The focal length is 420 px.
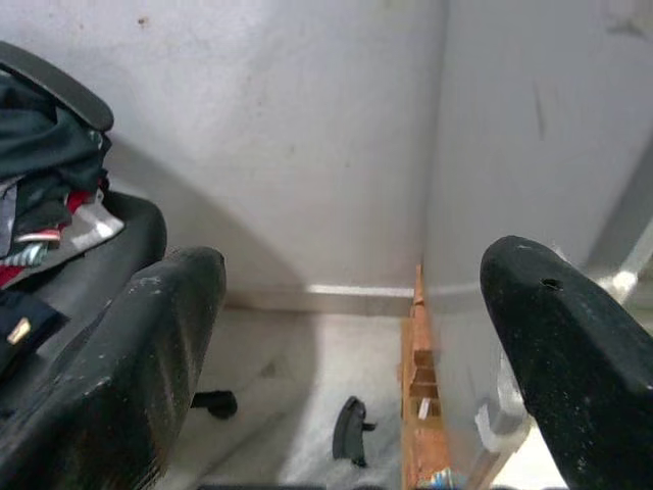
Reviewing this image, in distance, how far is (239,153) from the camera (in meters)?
0.726

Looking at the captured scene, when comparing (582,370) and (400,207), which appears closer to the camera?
(582,370)

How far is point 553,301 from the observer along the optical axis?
71 millimetres

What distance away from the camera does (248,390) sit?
2.927ft

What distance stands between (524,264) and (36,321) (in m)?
0.537

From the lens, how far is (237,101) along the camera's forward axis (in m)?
0.660

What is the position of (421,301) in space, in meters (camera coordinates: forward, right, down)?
(0.762, 0.171, 0.104)

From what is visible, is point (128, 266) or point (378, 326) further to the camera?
point (378, 326)

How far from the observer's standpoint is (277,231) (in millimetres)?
840

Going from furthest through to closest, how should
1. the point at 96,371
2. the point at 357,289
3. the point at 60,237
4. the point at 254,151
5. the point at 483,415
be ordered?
the point at 357,289, the point at 254,151, the point at 60,237, the point at 483,415, the point at 96,371

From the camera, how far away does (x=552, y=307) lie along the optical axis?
0.233ft

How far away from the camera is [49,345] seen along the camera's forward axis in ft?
1.546

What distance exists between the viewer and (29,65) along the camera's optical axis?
54.7 cm

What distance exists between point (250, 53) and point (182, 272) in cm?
60.6

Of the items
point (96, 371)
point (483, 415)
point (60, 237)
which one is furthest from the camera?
point (60, 237)

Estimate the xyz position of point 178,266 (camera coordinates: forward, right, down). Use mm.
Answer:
(81, -29, 4)

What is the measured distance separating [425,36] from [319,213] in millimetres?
360

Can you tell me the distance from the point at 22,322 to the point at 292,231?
1.553 ft

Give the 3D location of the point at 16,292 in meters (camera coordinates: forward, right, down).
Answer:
(0.483, -0.362, 0.055)

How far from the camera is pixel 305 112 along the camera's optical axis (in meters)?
0.660

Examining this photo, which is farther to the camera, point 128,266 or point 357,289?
point 357,289

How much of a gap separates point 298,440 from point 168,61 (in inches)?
27.95

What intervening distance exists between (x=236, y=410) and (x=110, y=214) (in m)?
0.497
